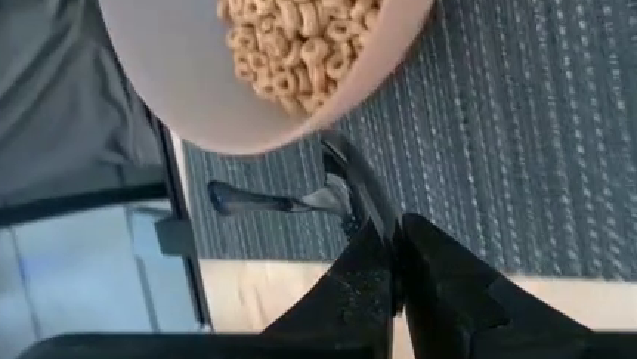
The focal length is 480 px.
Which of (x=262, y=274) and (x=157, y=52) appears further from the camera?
(x=262, y=274)

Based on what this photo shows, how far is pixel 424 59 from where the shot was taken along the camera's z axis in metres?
0.20

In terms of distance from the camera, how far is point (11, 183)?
2.294 ft

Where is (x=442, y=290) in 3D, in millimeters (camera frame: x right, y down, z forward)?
(19, 16, 71)

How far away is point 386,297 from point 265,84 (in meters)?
0.16

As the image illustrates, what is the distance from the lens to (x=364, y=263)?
0.08 meters

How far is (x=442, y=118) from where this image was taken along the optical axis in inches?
7.90

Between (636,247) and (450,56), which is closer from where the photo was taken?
(636,247)

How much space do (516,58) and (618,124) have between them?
0.04m

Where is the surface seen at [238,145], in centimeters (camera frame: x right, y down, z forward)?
(-2.9, -1.3, 18.2)

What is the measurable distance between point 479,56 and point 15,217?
0.80m

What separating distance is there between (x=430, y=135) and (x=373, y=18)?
0.205 ft

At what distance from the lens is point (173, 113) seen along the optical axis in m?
0.22

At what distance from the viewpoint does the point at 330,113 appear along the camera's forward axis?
0.507 feet

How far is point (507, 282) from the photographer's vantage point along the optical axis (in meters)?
0.07

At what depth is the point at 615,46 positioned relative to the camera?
6.02 inches

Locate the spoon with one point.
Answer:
(328, 182)

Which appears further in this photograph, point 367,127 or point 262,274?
point 262,274
